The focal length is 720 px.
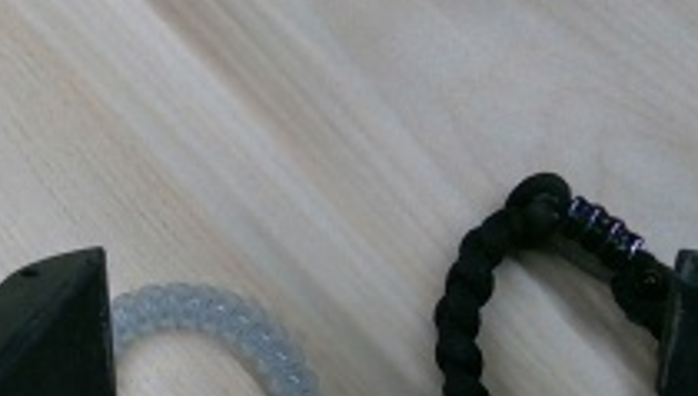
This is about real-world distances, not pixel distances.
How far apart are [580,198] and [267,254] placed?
0.060m

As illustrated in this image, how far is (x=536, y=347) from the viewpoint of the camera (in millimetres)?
138

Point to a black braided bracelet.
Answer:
[486,377]

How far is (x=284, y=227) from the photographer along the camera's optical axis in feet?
0.471

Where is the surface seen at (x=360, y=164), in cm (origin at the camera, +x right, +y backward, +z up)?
(0.2, -14.6, 0.7)

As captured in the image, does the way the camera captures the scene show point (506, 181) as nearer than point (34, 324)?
No

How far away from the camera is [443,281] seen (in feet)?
0.463

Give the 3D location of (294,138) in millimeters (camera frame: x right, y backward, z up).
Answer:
(-11, -148, 12)

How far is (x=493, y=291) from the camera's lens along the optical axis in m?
0.141

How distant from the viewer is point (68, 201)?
0.145m

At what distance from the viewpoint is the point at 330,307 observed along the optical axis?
0.460 feet

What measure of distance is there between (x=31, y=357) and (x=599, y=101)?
120mm

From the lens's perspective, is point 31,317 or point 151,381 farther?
point 151,381

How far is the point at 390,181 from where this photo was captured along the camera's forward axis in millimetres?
146

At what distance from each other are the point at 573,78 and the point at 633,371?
5.9cm

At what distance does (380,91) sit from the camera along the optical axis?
0.150m

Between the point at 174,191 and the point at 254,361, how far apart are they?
0.124 feet
